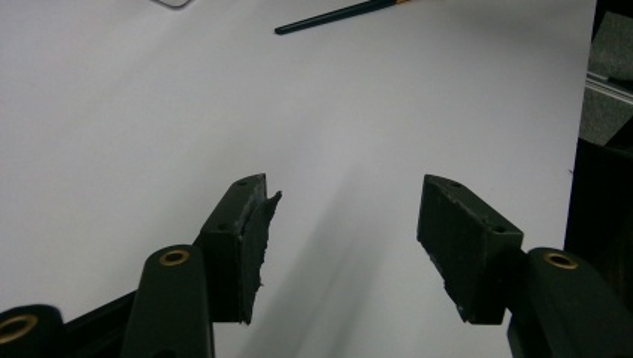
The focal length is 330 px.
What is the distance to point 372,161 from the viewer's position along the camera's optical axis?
0.20 m

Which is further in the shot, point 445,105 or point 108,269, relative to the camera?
point 445,105

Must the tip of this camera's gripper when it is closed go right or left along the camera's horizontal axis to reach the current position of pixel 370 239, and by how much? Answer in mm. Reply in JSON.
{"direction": "right", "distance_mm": 20}

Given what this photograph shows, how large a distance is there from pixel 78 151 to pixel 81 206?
0.04 m

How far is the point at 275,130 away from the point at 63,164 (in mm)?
125

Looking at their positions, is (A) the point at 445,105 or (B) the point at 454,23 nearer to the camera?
(A) the point at 445,105

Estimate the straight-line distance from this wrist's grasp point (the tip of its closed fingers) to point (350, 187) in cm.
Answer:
7.9

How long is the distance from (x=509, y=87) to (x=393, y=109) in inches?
3.71

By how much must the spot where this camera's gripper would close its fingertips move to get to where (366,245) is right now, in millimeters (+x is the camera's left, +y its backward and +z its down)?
(-17, -62, 28)

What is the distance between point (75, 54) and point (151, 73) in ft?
0.19

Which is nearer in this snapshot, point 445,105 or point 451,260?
point 451,260

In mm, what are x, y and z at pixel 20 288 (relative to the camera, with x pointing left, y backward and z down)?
(143, -155, 53)

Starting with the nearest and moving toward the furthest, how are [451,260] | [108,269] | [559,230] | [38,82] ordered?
1. [451,260]
2. [108,269]
3. [559,230]
4. [38,82]

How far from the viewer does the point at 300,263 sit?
0.554ft

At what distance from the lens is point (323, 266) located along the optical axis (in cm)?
16.9

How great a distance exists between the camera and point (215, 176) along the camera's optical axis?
0.19 meters

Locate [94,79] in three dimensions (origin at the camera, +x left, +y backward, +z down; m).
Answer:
(0.151, -0.219, -0.068)

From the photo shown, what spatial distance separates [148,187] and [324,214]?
101 mm

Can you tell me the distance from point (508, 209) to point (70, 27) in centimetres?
32.9

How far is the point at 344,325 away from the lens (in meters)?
0.16

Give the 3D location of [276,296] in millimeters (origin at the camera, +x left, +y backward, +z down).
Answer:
(20, -161, 58)

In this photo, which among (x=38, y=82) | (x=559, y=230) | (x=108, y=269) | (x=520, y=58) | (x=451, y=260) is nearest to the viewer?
(x=451, y=260)

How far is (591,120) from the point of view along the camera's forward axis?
3.664 feet

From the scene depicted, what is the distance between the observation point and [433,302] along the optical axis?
0.538 feet

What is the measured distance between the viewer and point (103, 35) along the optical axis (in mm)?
239

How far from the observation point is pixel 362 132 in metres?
0.21

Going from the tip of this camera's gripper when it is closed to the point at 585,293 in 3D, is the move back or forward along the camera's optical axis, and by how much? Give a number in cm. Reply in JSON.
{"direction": "back", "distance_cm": 5.6}
